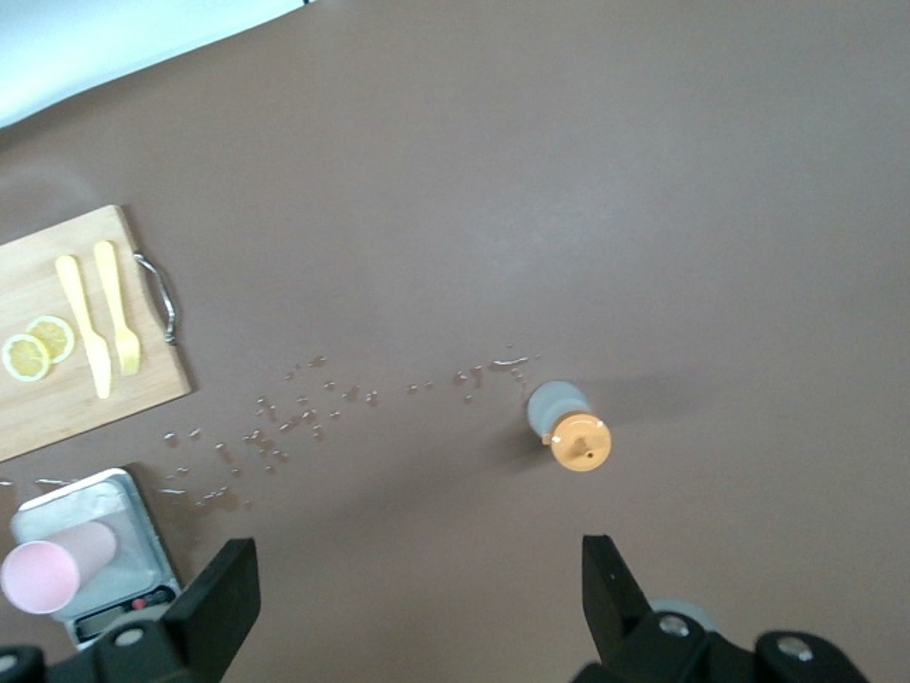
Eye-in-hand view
The estimated depth of the sauce bottle from the camera is 49.3 cm.
In the photo, the sauce bottle is found to the right of the gripper.
